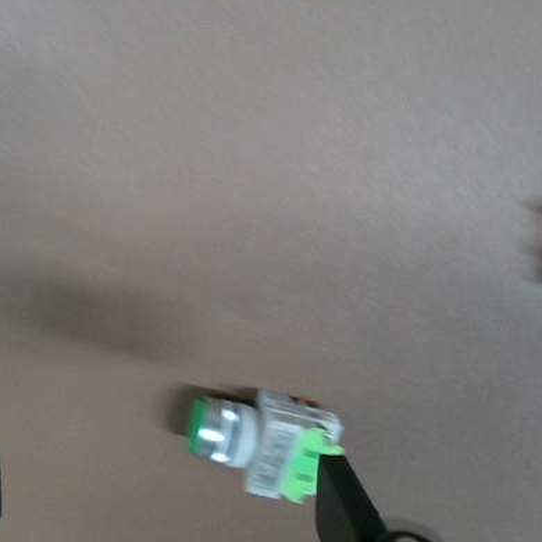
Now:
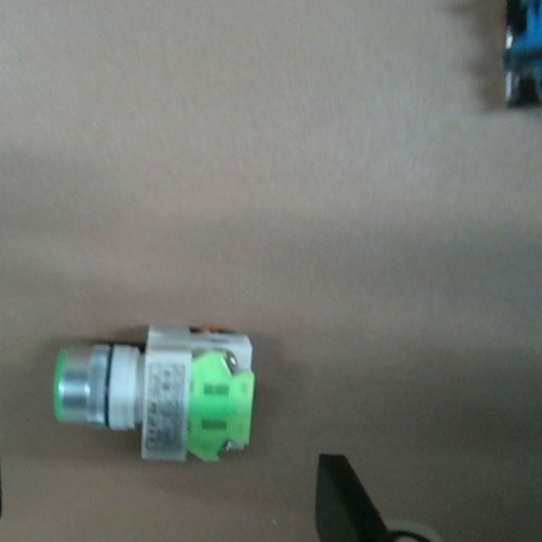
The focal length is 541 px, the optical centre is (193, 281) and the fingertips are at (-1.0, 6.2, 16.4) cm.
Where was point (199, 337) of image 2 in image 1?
[300, 407]
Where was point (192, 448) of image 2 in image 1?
[284, 491]
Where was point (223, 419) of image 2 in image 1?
[312, 475]
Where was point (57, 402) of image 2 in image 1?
[194, 441]
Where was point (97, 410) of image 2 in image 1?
[222, 452]
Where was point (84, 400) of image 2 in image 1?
[215, 445]
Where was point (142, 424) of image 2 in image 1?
[252, 467]
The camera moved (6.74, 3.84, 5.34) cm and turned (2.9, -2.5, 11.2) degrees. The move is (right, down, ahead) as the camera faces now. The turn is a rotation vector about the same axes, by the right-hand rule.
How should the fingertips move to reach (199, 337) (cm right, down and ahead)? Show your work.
Match in image 1: (300, 407)
Lens distortion: small
Corrected for the turn = (300, 407) rotated by (-2.9, 2.5, -11.2) degrees = (352, 411)
Disparity in x = 352 − 199 = 153 px
Pixels from centre = 352 − 193 = 159 px
Depth = (focal length × move right − pixels from centre × move ahead) ÷ disparity = (541 × 6.74 − 159 × 5.34) ÷ 153 = (3646.34 − 849.06) ÷ 153 = 2797.28 ÷ 153 = 18.3 cm
Right of the camera = (x − centre x) × depth ÷ focal length = (199 − 193) × 18.3 ÷ 541 = 0.2 cm
Down from the camera = (y − centre y) × depth ÷ focal length = (337 − 281) × 18.3 ÷ 541 = 1.9 cm
Offset = (right, down, depth) − fingertips = (0.2, 1.9, 18.3) − (-1.0, 6.2, 16.4) = (1.2, -4.3, 1.9) cm
Between the fingers? no
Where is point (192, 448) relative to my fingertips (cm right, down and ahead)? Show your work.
Match in image 1: (284, 491)
Lens distortion: small
Corrected for the turn = (284, 491) rotated by (-2.9, 2.5, -11.2) degrees = (354, 500)
Disparity in x = 354 − 192 = 162 px
Pixels from centre = 354 − 193 = 161 px
Depth = (focal length × move right − pixels from centre × move ahead) ÷ disparity = (541 × 6.74 − 161 × 5.34) ÷ 162 = (3646.34 − 859.74) ÷ 162 = 2786.6 ÷ 162 = 17.2 cm
Right of the camera = (x − centre x) × depth ÷ focal length = (192 − 193) × 17.2 ÷ 541 = 0.0 cm
Down from the camera = (y − centre y) × depth ÷ focal length = (448 − 281) × 17.2 ÷ 541 = 5.3 cm
Offset = (right, down, depth) − fingertips = (0.0, 5.3, 17.2) − (-1.0, 6.2, 16.4) = (1.0, -0.9, 0.8) cm
Between the fingers? maybe
